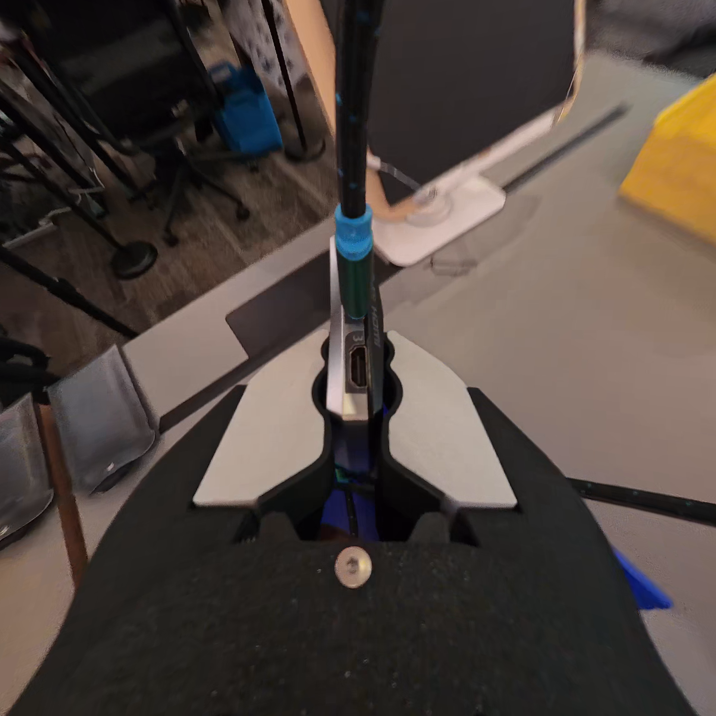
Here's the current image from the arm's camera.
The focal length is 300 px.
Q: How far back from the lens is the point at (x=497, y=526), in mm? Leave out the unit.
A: 58
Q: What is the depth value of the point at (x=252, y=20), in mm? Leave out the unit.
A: 1596
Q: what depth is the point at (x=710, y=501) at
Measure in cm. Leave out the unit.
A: 29.5
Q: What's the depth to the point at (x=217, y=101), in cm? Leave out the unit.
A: 127.9
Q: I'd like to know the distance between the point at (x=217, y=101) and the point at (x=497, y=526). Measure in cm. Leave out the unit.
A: 177.2
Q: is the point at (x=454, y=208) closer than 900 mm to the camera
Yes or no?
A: yes
